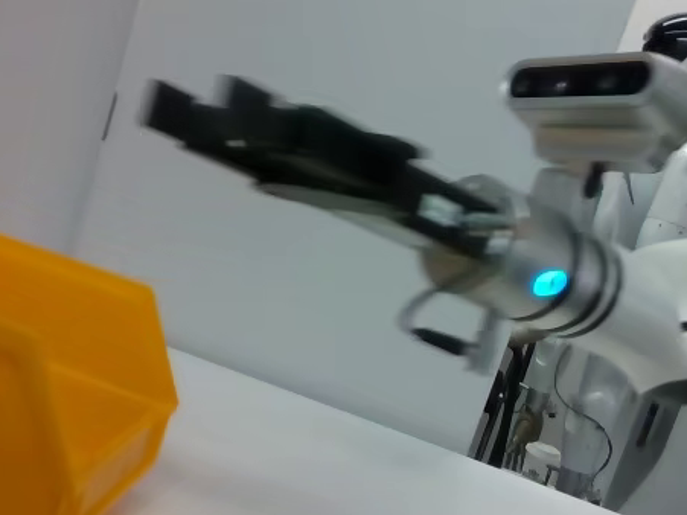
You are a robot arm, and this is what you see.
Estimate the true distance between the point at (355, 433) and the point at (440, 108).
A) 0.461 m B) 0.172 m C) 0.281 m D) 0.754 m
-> C)
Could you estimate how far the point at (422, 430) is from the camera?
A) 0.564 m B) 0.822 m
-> B)
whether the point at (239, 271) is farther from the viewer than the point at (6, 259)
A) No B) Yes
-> B)
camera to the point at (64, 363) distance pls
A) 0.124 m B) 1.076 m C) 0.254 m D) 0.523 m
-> D)
